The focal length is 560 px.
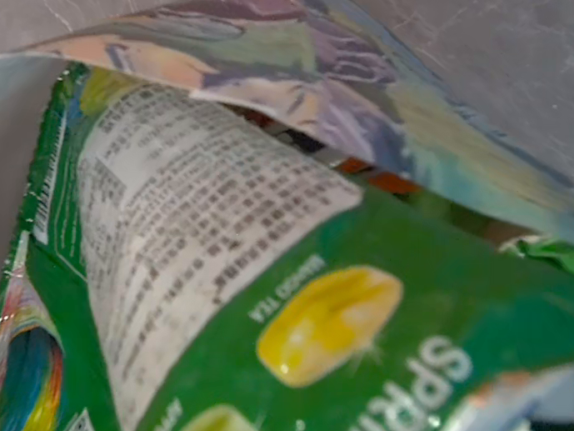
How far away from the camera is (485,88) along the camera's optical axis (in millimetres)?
352

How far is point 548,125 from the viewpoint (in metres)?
0.342

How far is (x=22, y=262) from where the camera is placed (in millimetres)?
133

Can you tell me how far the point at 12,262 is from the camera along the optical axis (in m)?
0.136

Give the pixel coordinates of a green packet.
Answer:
(306, 391)

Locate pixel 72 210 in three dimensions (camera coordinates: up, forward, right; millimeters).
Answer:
(1, 122, -50)

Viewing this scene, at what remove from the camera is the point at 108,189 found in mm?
107

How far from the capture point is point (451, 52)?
35.8cm

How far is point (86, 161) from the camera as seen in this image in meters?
0.117

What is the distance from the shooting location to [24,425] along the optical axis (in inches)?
5.04

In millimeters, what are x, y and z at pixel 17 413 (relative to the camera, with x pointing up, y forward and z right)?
(-45, 130, -67)
